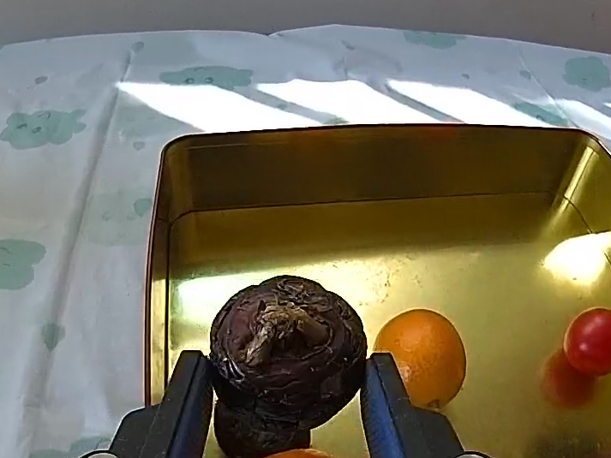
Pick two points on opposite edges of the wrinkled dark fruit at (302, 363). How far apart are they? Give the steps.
Real span ≈ 3.4 cm
Edge pixels: (214, 373), (365, 356)
Apparent span = √((365 - 214)² + (373 - 356)²) = 152 px
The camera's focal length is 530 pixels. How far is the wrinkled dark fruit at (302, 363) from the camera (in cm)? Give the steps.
Depth = focal length × real span / apparent span = 530 × 3.4 / 152 = 11.9 cm
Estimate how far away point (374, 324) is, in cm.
22.7
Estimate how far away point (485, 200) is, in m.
0.286
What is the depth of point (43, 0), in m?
0.512
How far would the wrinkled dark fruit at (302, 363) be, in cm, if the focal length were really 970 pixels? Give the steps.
Depth = focal length × real span / apparent span = 970 × 3.4 / 152 = 21.7 cm
